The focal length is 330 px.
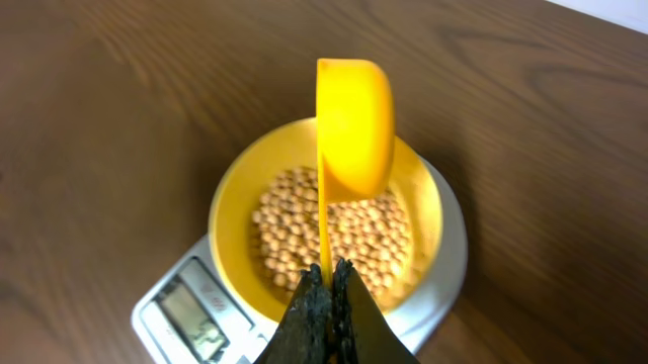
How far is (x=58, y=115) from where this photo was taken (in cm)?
34.9

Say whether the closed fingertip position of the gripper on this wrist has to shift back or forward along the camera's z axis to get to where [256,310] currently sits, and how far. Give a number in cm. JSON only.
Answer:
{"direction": "forward", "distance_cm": 5.8}

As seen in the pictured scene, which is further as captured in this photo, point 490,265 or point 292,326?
point 490,265

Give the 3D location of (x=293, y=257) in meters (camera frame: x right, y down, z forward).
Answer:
(-0.016, 0.045, 0.193)

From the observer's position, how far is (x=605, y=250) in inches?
8.76

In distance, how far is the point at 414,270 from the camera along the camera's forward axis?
0.173m

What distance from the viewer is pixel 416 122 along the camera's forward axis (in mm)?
290

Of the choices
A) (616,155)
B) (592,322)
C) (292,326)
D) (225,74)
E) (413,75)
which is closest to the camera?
(292,326)

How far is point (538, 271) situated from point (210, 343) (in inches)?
8.75

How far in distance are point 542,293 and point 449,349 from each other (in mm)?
73

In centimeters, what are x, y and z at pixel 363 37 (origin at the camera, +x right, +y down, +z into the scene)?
(4.6, -15.2, 35.0)

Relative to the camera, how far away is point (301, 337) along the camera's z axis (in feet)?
0.212

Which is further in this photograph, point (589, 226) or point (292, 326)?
point (589, 226)

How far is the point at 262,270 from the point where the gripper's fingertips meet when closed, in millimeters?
99

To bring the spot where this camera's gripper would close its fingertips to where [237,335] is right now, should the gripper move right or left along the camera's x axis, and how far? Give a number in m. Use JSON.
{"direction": "left", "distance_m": 0.052}

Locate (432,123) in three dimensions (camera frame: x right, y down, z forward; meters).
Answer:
(0.098, -0.049, 0.287)

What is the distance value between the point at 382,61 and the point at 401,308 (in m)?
0.242

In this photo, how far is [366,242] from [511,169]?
14.7cm

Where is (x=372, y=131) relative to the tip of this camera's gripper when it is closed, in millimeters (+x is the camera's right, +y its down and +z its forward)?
(18, -52, 21)

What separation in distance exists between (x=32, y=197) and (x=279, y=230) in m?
0.263

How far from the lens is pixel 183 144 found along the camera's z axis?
31.0 cm

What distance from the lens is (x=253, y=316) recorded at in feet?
0.681

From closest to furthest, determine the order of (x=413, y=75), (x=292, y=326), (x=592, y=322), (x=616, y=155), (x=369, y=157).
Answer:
(x=292, y=326) < (x=369, y=157) < (x=592, y=322) < (x=616, y=155) < (x=413, y=75)

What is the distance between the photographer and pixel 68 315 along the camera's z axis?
9.65 inches

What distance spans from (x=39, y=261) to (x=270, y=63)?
27.4 centimetres

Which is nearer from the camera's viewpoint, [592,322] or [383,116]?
[383,116]

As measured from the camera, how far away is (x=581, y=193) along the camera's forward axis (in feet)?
0.797
